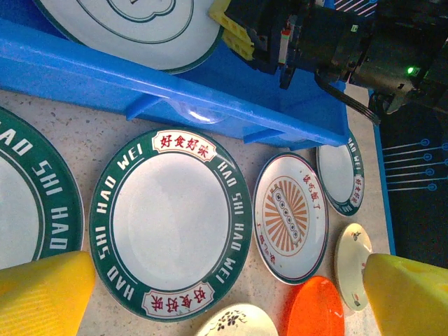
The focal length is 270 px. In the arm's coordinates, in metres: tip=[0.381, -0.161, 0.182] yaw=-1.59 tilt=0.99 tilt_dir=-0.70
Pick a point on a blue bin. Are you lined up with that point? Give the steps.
Blue bin: at (222, 97)
Where the gripper would land if lowered vertically: (89, 248)
Gap right in the picture: about 0.056 m
Gap up in the picture: about 0.109 m
Picture right, in the arm's axes = (cos(yaw), sin(yaw)) = (cos(-1.59), sin(-1.59)) = (-0.019, -1.000)
Picture up, in the arm's axes = (-sin(yaw), cos(yaw)) = (1.000, -0.019)
Move = gap right * picture right + gap up * picture up = 0.056 * (-0.019, -1.000) + 0.109 * (1.000, -0.019) = (0.108, -0.058) m
Goal = tip + move = (0.381, -0.161) + (0.108, -0.058) = (0.489, -0.219) m
Distance to move = sqrt(0.108^2 + (-0.058)^2) = 0.123 m
Lined up (within 0.02 m)? 0.123 >= 0.02, so no
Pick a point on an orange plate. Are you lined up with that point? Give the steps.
Orange plate: at (316, 314)
Where the gripper would land if lowered vertically: (89, 248)
Gap right in the picture: about 0.334 m
Gap up in the picture: about -0.108 m
Picture right, in the arm's axes = (cos(yaw), sin(yaw)) = (cos(-1.59), sin(-1.59)) = (-0.019, -1.000)
Picture up, in the arm's axes = (-sin(yaw), cos(yaw)) = (1.000, -0.019)
Move = gap right * picture right + gap up * picture up = 0.334 * (-0.019, -1.000) + (-0.108) * (1.000, -0.019) = (-0.114, -0.332) m
Goal = tip + move = (0.381, -0.161) + (-0.114, -0.332) = (0.267, -0.493) m
Distance to move = sqrt((-0.114)^2 + (-0.332)^2) = 0.351 m
Lined up (within 0.02 m)? 0.351 >= 0.02, so no
